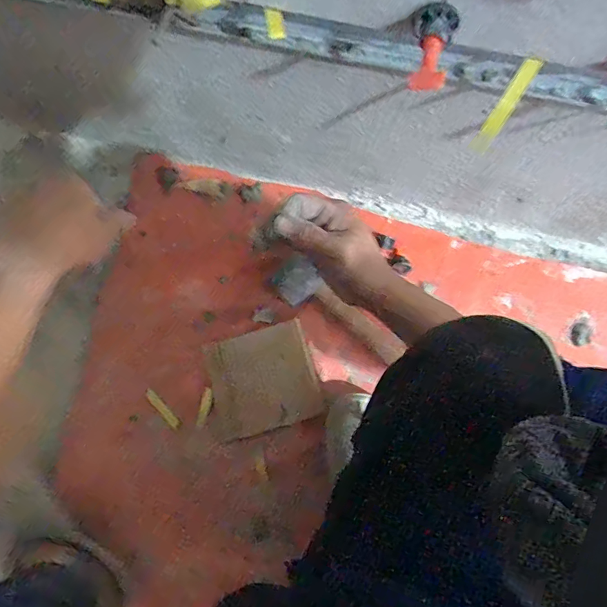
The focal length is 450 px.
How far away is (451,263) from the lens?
2.337ft

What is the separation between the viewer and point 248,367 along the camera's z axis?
2.224 feet

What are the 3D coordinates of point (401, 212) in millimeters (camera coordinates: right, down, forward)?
(154, -143, 712)

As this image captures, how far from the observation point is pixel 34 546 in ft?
1.822

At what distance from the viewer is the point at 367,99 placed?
1.538ft

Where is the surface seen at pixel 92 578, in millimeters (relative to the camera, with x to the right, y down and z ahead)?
(-264, 343, 562)

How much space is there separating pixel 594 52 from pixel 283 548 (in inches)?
25.60

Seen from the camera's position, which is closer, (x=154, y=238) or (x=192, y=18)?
(x=192, y=18)

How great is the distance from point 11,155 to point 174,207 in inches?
10.47

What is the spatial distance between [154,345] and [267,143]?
1.097 feet

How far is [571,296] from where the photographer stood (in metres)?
0.691

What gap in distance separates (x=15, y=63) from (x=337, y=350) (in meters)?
0.614

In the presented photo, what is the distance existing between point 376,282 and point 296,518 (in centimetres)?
39.6

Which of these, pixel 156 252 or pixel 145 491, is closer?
pixel 145 491

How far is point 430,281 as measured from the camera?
714mm

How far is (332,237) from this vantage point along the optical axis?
0.383 m

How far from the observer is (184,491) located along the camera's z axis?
0.631 m

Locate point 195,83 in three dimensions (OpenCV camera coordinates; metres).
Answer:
(-0.122, -0.250, 0.510)

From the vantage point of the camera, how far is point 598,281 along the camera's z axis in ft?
2.274

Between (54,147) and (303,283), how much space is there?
0.469 metres

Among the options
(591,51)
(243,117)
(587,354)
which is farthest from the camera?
(587,354)

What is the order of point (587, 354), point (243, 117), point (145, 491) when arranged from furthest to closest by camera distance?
point (587, 354) > point (145, 491) > point (243, 117)
